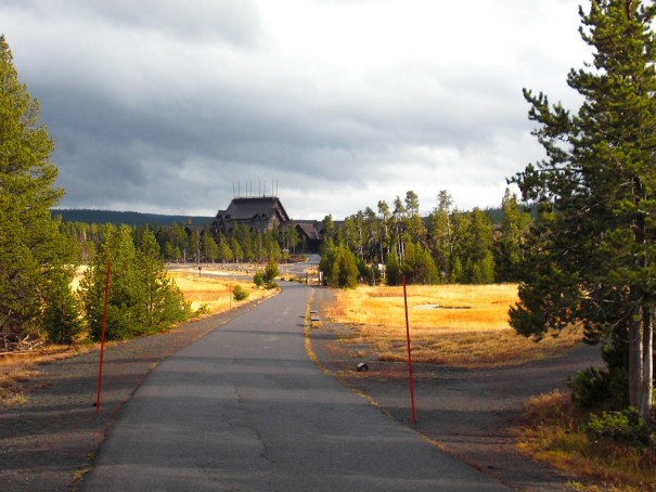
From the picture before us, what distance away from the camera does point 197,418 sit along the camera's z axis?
13773 millimetres

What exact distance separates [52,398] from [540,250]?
12521 millimetres

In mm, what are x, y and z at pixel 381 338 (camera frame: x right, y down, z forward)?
(2952, 5214, 38477)

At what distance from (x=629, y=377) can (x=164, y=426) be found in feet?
30.0

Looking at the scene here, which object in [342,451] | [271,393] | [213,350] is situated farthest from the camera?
[213,350]

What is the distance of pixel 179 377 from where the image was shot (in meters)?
20.1

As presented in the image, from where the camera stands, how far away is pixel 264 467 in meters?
9.90

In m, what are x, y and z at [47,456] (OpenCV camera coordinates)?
(-4.45, 3.33, 10.50)

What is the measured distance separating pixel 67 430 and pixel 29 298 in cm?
1871

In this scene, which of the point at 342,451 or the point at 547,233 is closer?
the point at 342,451

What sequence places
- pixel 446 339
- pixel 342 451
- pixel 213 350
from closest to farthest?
pixel 342 451
pixel 213 350
pixel 446 339

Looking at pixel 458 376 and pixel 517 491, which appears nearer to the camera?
pixel 517 491

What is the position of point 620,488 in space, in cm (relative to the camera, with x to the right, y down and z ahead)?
(415, 344, 1002)

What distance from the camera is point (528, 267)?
44.5 feet

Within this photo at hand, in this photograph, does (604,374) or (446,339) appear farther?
(446,339)

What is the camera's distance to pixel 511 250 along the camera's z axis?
1386 cm

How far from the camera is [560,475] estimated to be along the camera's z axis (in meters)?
10.9

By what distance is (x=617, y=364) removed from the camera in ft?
50.3

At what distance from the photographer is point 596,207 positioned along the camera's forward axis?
1303cm

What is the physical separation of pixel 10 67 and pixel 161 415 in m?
22.9

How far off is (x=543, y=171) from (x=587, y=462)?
17.5ft

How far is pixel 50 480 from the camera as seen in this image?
352 inches

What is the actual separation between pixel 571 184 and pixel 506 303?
50.7 meters
